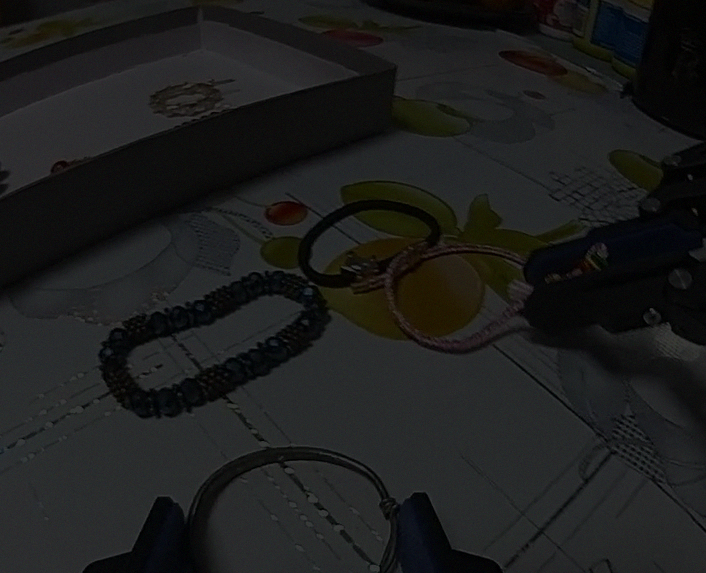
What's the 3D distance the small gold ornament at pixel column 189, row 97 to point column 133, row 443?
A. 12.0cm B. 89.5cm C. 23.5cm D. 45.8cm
C. 23.5cm
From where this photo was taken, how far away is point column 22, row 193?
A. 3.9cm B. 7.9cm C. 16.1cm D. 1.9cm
C. 16.1cm
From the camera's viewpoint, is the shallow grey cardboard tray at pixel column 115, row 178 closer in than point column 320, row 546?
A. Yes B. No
B. No
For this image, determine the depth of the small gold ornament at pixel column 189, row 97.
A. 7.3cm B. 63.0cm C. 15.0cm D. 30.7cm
D. 30.7cm
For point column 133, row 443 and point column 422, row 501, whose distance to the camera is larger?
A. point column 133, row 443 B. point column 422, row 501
A. point column 133, row 443
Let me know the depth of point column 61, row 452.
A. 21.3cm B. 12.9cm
B. 12.9cm
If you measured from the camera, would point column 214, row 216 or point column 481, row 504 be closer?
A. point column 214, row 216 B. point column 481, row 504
B. point column 481, row 504
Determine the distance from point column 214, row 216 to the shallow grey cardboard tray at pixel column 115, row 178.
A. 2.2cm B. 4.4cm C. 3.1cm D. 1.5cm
B. 4.4cm
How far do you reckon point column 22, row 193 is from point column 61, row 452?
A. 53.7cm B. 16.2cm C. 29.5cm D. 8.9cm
D. 8.9cm
